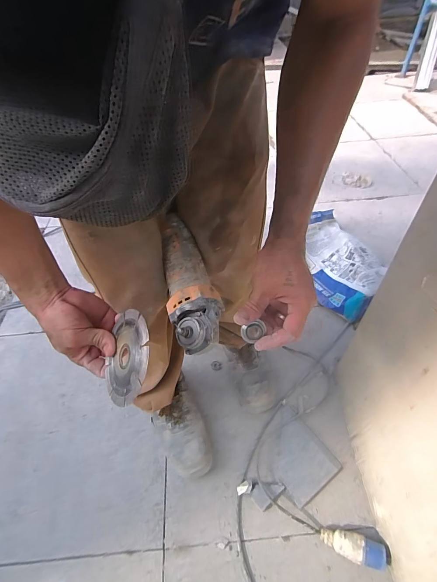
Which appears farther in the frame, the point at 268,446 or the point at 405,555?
the point at 268,446

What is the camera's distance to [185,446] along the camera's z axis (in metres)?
0.706

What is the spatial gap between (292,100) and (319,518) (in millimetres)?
780

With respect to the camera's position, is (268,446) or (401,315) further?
(268,446)

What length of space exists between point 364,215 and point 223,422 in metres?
1.124

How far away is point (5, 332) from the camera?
1.011m

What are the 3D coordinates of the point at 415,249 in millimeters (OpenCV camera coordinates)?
(305, -64, 467)

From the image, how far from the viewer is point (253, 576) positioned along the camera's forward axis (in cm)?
59.6

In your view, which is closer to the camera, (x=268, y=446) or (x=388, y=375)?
(x=388, y=375)

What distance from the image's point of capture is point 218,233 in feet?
1.519

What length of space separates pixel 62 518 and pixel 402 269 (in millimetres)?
884

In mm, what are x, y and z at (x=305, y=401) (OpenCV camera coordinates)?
(236, 298, 814)

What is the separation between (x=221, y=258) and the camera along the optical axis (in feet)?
1.576

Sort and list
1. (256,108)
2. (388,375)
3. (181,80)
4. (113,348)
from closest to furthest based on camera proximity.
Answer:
(181,80) < (113,348) < (256,108) < (388,375)

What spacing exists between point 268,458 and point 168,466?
247 mm

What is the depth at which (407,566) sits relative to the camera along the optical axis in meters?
0.532

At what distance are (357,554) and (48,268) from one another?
2.437 feet

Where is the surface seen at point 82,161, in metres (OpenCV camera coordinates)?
(-0.078, -0.074, 0.173)

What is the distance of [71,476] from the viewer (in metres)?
0.741

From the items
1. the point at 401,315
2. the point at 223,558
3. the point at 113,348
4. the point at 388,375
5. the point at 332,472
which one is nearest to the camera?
the point at 113,348

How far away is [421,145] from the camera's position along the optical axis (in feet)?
5.834

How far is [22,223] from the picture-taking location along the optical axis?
0.343 metres

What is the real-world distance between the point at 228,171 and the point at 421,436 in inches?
19.98
